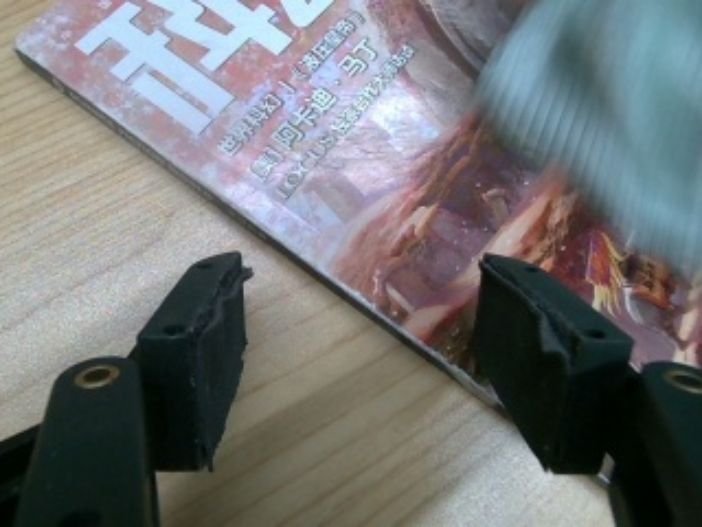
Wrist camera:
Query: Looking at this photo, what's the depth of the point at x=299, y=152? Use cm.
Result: 12.3
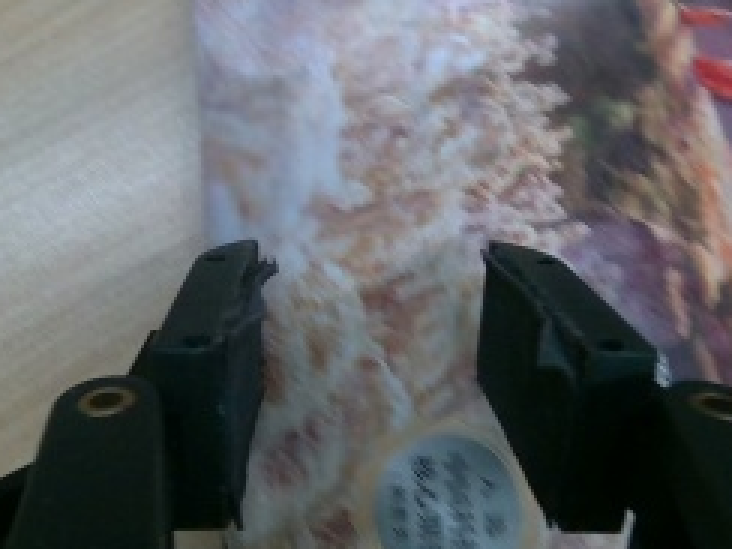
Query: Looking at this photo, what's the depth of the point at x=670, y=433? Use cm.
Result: 6.7
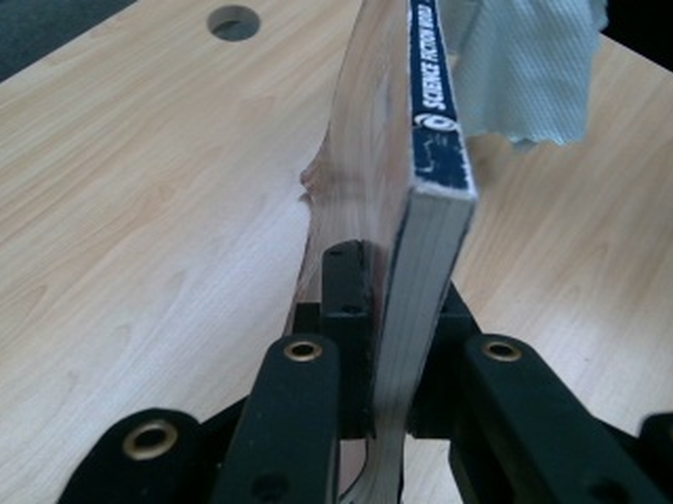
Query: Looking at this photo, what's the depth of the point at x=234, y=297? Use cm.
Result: 31.4
